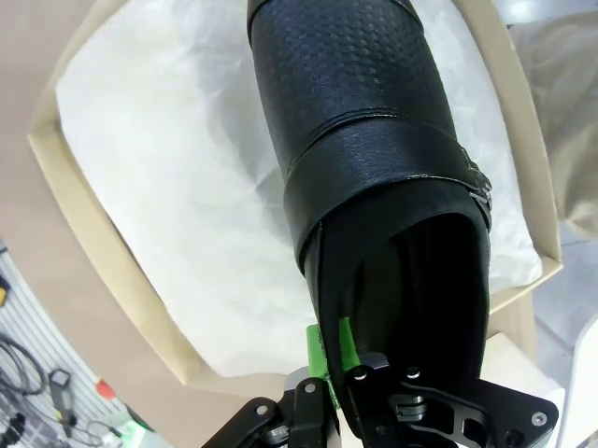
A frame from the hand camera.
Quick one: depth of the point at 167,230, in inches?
roughly 10.8 inches
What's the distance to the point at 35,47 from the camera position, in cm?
roughly 25.8 centimetres
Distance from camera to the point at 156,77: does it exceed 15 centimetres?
yes
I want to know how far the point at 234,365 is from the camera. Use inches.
roughly 12.5 inches
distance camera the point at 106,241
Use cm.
roughly 31.3 centimetres
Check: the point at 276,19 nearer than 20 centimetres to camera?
yes
